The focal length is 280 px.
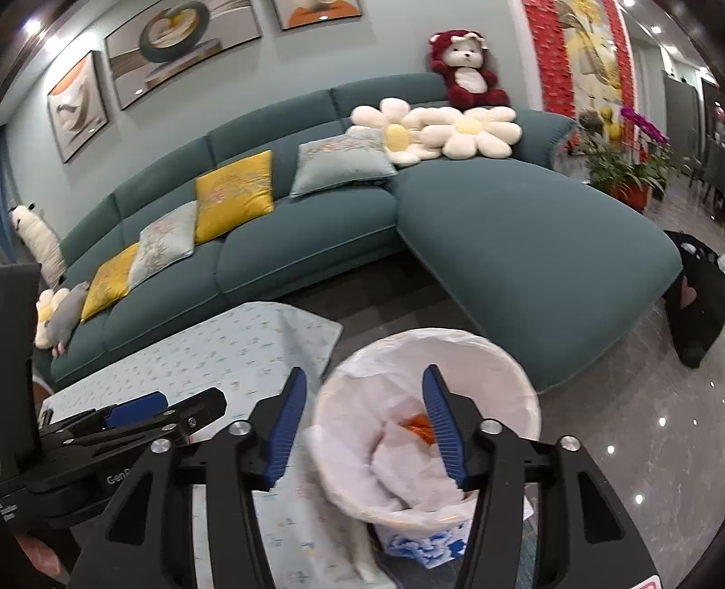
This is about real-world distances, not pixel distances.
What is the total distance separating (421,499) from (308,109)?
5.289 feet

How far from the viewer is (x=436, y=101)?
1.276 metres

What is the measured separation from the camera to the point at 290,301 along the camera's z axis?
4.111 ft

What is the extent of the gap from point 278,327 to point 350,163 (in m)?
0.780

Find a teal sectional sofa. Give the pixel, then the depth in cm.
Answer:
[521, 236], 56.3 cm

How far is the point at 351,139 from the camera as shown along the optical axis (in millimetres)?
1055

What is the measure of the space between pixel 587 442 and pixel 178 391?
966mm

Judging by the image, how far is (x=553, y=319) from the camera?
1.357 ft

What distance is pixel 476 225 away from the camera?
2.088 feet

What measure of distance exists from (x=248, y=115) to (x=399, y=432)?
1557mm

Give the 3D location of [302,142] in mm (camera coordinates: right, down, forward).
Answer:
(-310, -818, 1223)

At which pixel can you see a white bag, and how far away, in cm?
(363, 358), 34.8 cm

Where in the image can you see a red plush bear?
(467, 68)

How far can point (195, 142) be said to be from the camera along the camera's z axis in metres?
1.130

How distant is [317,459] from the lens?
10.16 inches

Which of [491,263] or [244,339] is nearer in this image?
[244,339]

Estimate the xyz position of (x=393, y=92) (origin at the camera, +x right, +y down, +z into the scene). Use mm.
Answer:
(161, -1163, 1217)

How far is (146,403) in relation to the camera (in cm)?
15.1

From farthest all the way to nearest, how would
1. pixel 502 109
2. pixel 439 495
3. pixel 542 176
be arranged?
pixel 502 109, pixel 542 176, pixel 439 495

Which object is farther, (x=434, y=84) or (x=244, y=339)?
(x=434, y=84)
